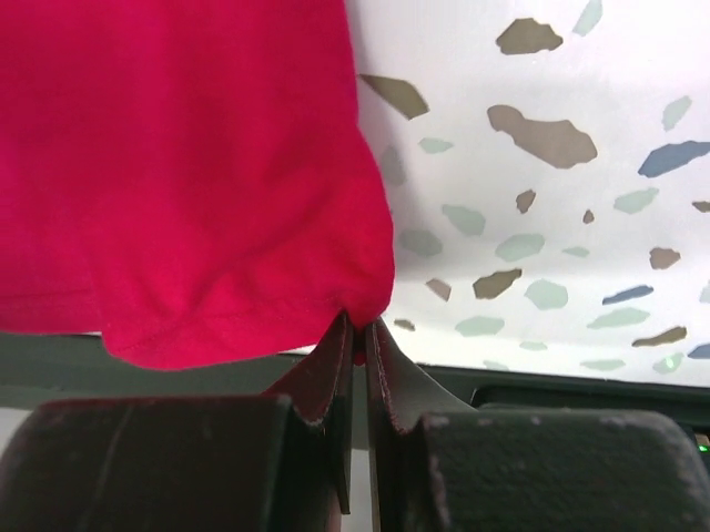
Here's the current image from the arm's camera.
Prompt: What distance separates point (97, 71) from the camera? I need it in cm. Spell it out.
Response: ten centimetres

Prompt: What depth does the camera see point (401, 315) at? I need it in cm. Spell it out.
Response: eighteen centimetres

Prompt: Where along the depth axis is point (283, 176), counting from the camera? I need it in cm. Spell it out.
Response: eleven centimetres

Prompt: Depth estimate for point (47, 327), please. I need it in cm. Spell it out.
Response: sixteen centimetres

Prompt: Depth reading at point (246, 295)? I need it in cm. Spell it out.
Response: thirteen centimetres

Prompt: Point (455, 386) closer than 10 centimetres to the lens? Reply YES or NO.
Response: NO

